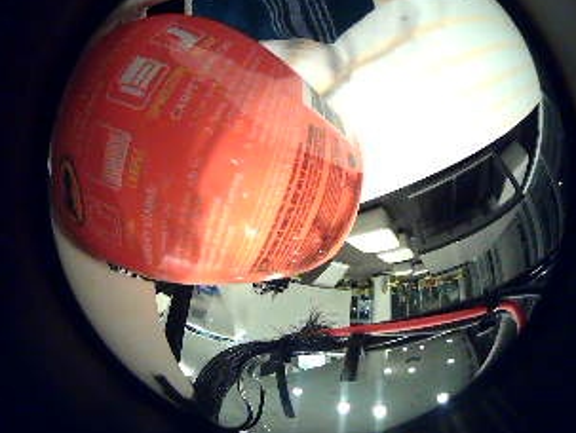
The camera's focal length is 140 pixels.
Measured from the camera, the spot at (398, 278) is 10.9 feet away.
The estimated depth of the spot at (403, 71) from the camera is 0.3 feet.
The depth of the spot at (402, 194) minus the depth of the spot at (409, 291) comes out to -6.1 feet.
